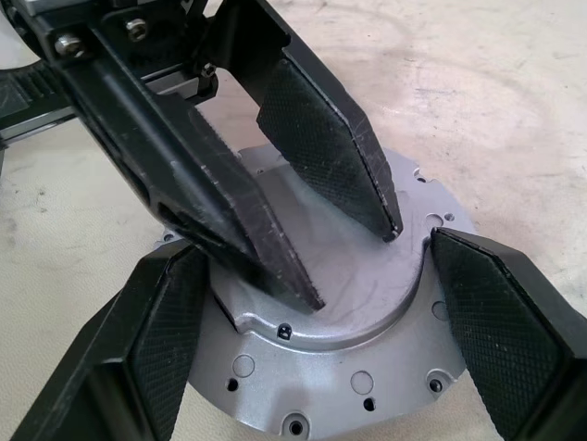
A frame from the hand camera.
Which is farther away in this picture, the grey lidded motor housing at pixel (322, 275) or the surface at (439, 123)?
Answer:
The farther one is the surface at (439, 123).
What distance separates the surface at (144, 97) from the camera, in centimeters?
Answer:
It's about 6.8 centimeters away.
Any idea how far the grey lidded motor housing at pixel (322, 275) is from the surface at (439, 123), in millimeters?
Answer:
roughly 115 millimeters
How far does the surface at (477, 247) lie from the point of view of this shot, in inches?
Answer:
The depth is 3.0 inches.
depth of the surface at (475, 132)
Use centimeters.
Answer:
It's roughly 16.3 centimeters from the lens.
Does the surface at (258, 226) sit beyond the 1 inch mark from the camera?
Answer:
yes
